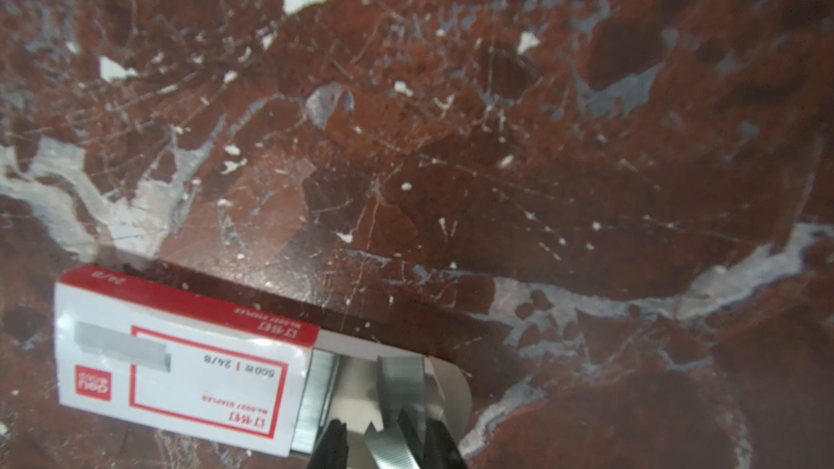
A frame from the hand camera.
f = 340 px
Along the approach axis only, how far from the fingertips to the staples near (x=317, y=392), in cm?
0.8 centimetres
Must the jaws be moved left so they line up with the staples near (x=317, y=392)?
Yes
